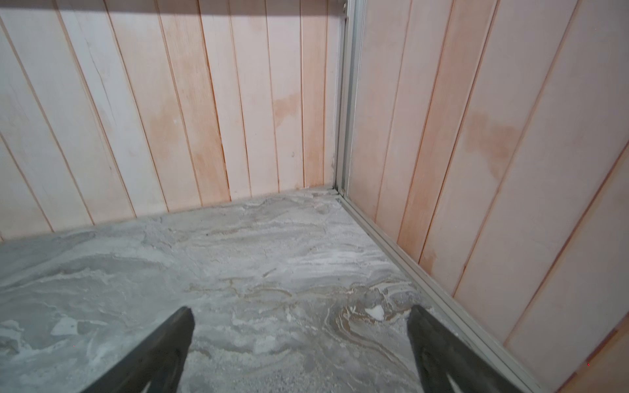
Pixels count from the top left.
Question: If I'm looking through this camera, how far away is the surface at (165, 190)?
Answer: 47 centimetres

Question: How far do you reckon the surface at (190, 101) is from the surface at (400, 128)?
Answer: 39 centimetres

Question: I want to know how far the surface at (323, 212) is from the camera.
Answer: 45 centimetres

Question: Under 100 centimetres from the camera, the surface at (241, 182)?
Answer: yes

